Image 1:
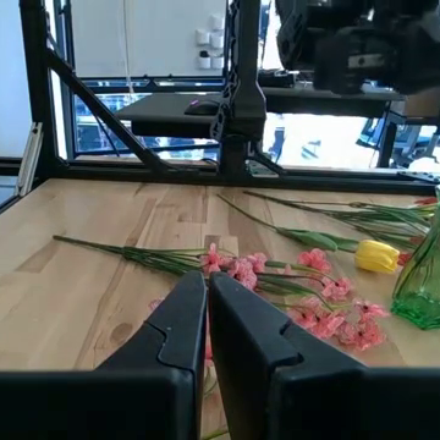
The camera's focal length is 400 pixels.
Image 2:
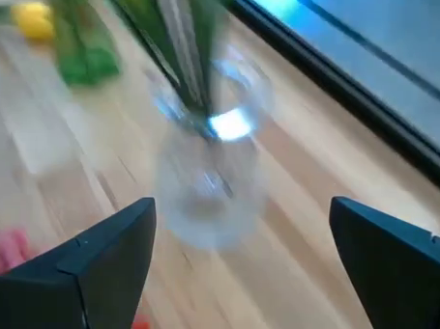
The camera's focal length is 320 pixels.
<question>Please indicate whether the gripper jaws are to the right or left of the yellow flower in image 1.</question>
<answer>left</answer>
